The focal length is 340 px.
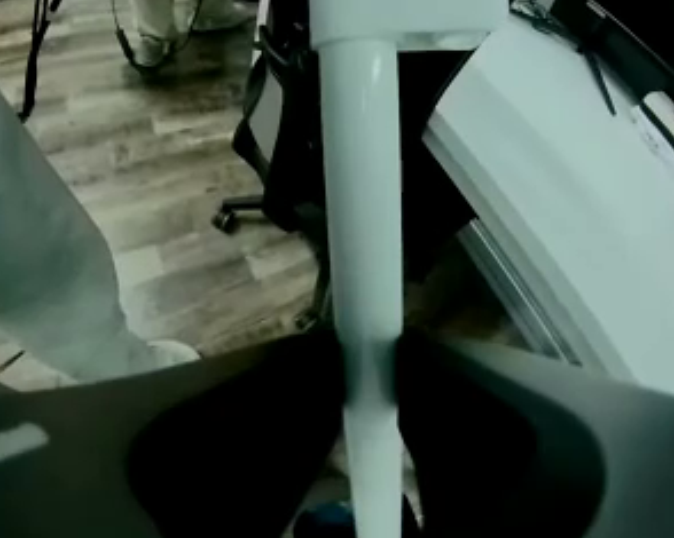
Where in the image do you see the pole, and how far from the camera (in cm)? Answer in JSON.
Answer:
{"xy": [363, 147], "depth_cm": 8.2}

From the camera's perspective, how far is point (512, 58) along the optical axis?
42.0cm

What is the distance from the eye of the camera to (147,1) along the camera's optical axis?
920mm

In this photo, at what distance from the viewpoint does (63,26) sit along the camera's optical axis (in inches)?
42.34

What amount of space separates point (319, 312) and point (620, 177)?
2.423ft

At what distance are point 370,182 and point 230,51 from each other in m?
1.56

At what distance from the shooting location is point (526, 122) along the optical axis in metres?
0.35

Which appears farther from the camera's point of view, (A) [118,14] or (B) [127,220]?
(A) [118,14]

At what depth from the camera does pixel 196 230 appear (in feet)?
3.25

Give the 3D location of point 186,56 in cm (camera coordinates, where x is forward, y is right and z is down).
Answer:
(120.5, -65.5, -84.1)

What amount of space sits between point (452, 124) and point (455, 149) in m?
0.03

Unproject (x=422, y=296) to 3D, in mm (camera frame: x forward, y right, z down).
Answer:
(1114, 270, 93)

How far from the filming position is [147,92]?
1098 mm

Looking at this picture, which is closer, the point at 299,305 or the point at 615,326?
the point at 615,326

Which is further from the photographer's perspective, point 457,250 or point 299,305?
point 457,250

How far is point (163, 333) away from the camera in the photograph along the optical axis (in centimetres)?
88.1

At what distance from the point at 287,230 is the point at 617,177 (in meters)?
0.56

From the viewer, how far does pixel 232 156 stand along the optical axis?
110.6cm
